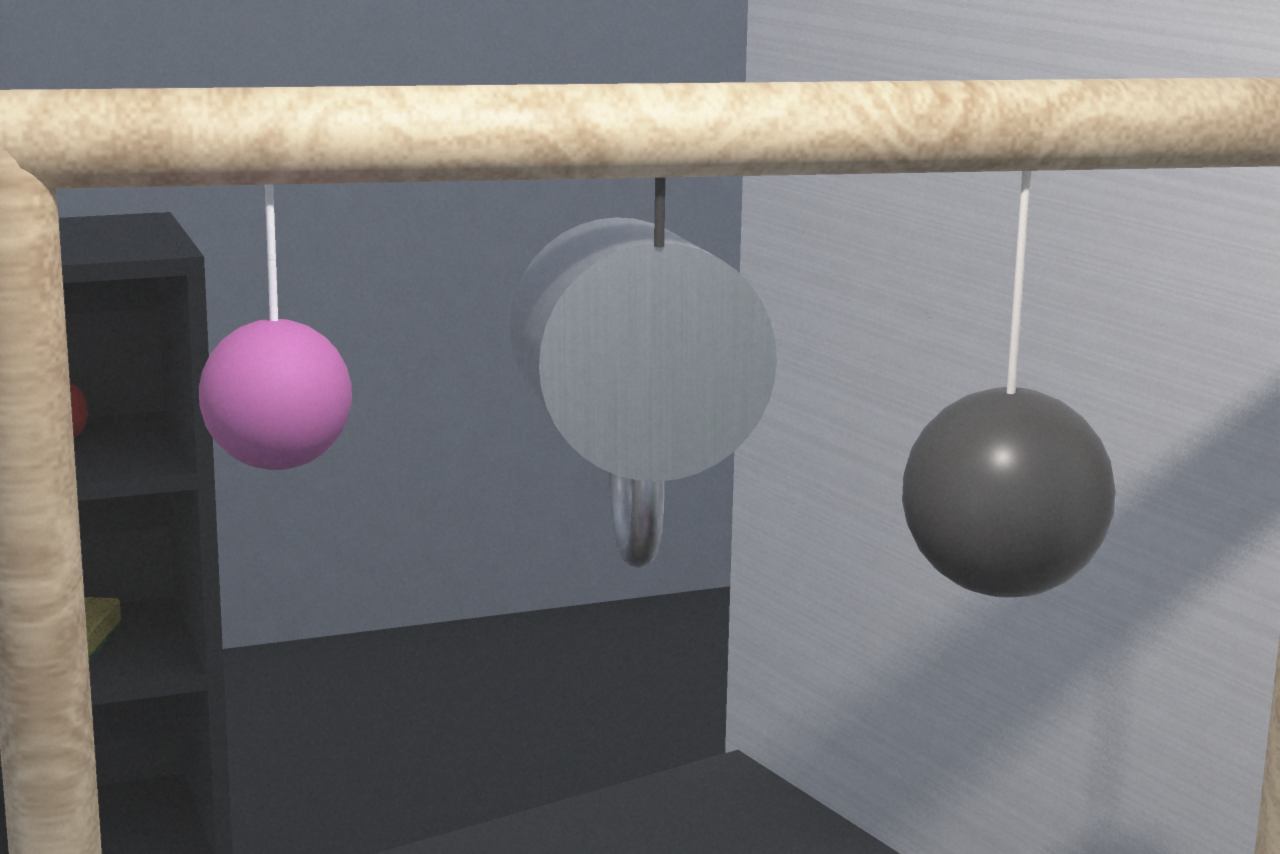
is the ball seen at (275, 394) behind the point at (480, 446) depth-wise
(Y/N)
N

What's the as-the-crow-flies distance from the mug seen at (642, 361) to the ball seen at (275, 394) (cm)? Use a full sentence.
Taking depth into account, the mug seen at (642, 361) and the ball seen at (275, 394) are 10.7 cm apart.

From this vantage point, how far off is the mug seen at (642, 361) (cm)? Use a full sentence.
In this image, the depth of the mug seen at (642, 361) is roughly 60.5 cm.

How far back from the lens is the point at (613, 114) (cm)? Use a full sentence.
Relative to the camera, the point at (613, 114) sits at a depth of 57.4 cm.

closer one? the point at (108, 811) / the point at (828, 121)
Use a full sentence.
Looking at the point at (108, 811) and the point at (828, 121), what sits nearer the lens is the point at (828, 121).

